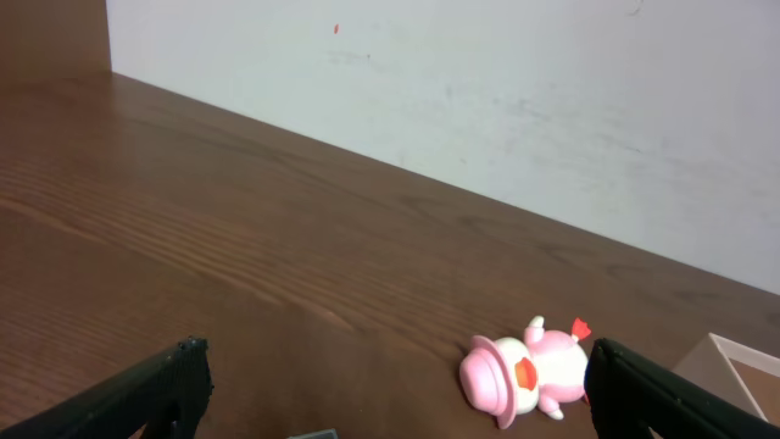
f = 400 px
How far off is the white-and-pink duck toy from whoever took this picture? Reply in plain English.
That's 0.272 m.
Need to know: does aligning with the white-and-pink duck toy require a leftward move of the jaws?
nope
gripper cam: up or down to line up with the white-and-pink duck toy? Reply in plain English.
In the picture, down.
